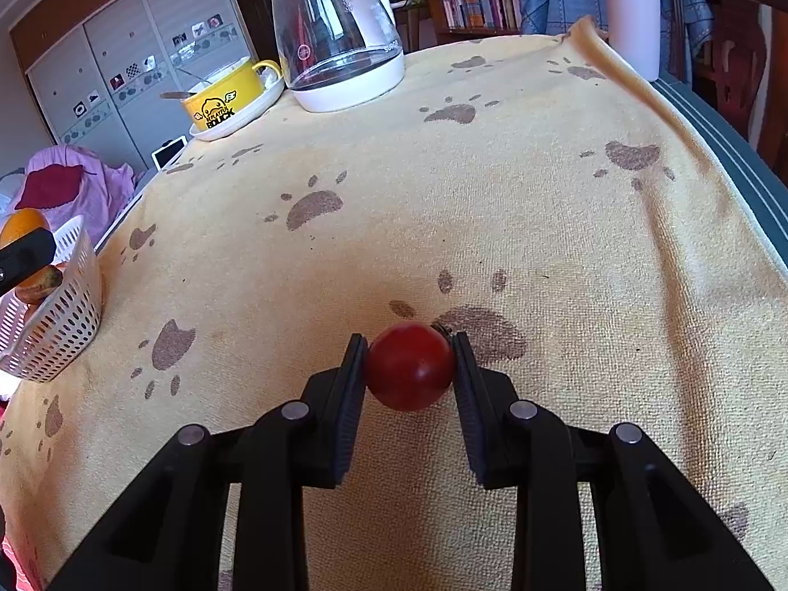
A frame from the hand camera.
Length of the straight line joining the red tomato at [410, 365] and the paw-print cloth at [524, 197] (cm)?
13.9 cm
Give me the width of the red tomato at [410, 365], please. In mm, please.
27 mm
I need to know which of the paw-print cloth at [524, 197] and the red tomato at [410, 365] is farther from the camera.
The paw-print cloth
